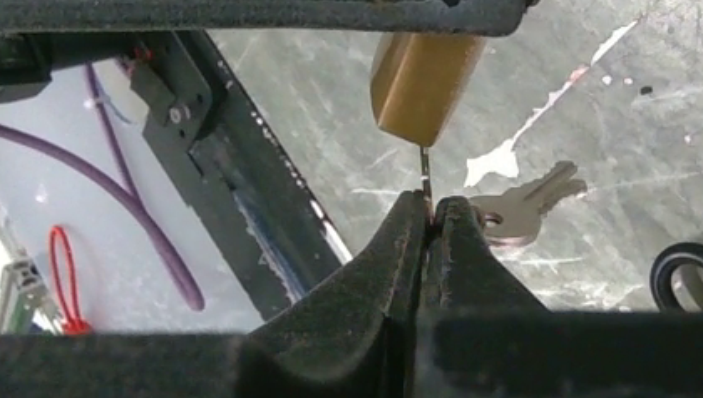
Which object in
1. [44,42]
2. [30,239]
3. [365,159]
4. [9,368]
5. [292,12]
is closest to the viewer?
[9,368]

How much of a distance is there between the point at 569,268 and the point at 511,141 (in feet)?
0.192

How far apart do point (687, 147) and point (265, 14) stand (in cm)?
19.7

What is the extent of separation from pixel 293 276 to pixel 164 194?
143mm

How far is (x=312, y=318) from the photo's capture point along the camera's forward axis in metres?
0.085

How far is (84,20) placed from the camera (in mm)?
86

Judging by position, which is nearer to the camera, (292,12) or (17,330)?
(292,12)

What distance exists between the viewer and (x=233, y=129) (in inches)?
17.99

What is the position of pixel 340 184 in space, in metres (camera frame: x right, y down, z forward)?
(-0.005, -0.008, 0.398)

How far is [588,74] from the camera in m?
0.258

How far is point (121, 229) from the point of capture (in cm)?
64.1

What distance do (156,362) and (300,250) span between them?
0.414 m

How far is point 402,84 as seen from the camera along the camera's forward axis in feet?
0.341

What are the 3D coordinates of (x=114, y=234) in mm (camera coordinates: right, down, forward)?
(-195, 28, 654)

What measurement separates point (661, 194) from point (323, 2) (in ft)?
0.666

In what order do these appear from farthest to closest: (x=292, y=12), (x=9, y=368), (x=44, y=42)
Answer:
(x=44, y=42), (x=292, y=12), (x=9, y=368)

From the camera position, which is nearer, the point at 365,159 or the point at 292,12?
the point at 292,12

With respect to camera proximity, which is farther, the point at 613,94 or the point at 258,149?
the point at 258,149

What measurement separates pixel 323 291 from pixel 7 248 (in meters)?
0.910

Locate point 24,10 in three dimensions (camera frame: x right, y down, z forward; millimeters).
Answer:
(-36, -21, 84)

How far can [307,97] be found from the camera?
0.393m

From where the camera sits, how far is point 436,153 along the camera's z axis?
1.094 ft

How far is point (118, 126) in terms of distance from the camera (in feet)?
1.878
